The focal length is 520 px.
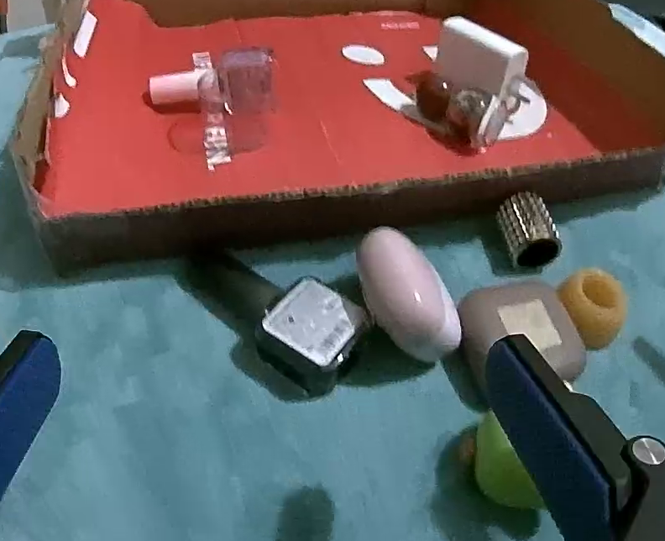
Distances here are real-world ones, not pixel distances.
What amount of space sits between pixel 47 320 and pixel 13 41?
32.6 centimetres

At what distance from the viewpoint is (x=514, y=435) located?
10.1cm

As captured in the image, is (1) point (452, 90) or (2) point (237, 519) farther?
(1) point (452, 90)

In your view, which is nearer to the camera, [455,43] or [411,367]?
[411,367]

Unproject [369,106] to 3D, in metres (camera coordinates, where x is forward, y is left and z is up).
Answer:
(0.310, -0.024, 0.101)

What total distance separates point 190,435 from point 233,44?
0.983 feet

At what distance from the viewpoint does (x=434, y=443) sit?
177 mm

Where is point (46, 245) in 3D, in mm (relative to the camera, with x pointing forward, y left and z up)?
(189, 116, 7)

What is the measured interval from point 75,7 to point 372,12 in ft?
0.84

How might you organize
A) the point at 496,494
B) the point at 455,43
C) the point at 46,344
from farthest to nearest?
the point at 455,43 → the point at 496,494 → the point at 46,344

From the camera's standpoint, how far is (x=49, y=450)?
15.5 centimetres

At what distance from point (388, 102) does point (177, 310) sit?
7.60 inches

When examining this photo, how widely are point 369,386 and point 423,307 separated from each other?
38mm

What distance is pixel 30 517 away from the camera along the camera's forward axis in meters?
0.14

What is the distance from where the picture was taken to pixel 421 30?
40.7 cm

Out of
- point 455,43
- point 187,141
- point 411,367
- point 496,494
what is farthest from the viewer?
point 455,43

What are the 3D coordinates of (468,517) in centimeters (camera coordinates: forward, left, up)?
(15.8, -4.7, -8.5)

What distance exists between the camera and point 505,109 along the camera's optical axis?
28.5cm

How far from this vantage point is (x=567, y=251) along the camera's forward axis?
246mm

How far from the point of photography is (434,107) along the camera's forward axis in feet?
0.96

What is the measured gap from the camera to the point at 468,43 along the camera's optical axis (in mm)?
306

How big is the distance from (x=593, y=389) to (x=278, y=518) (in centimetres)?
13.4

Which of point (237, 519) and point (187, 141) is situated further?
point (187, 141)
